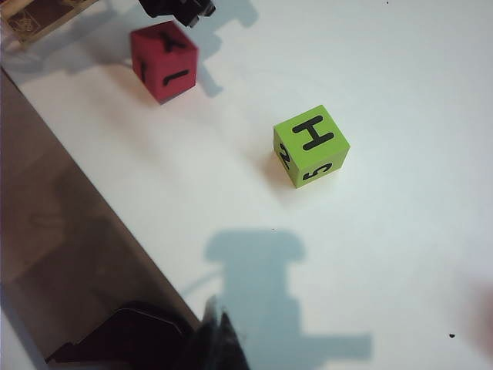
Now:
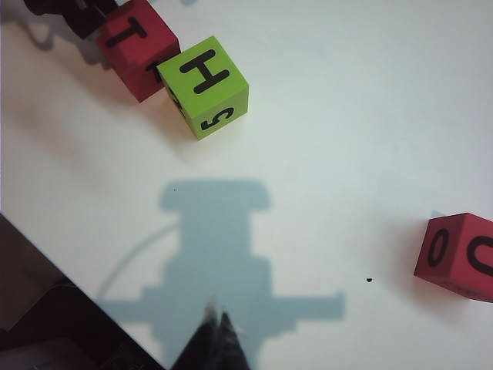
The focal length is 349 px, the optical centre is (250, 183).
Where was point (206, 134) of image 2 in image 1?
[304, 183]
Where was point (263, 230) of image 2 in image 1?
[350, 275]
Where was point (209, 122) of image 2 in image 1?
[310, 174]
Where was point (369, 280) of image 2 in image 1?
[452, 335]
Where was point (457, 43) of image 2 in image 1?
out of view
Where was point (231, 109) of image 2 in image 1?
[330, 165]
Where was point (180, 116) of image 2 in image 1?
[282, 167]
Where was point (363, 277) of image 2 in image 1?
[444, 333]
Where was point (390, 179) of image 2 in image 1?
[476, 242]
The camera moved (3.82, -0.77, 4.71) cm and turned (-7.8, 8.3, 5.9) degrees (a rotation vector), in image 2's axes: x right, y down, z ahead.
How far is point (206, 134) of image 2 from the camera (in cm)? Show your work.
In image 1: (304, 183)
Lens distortion: small
Corrected for the turn = (304, 183) rotated by (7.8, -8.3, -5.9) degrees = (251, 133)
Parallax in x = 251 - 206 = 45 px
Pixels from centre = 251 - 250 = 1 px
Depth = (focal length * move right - pixels from centre * move ahead) / parallax = (349 * 3.82 - 1 * 4.71) / 45 = (1333.18 - 4.71) / 45 = 1328.47 / 45 = 29.5 cm
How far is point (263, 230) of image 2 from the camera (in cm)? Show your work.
In image 1: (350, 275)
Lens distortion: small
Corrected for the turn = (350, 275) rotated by (7.8, -8.3, -5.9) degrees = (301, 216)
Parallax in x = 301 - 263 = 38 px
Pixels from centre = 301 - 250 = 51 px
Depth = (focal length * move right - pixels from centre * move ahead) / parallax = (349 * 3.82 - 51 * 4.71) / 38 = (1333.18 - 240.21) / 38 = 1092.97 / 38 = 28.8 cm
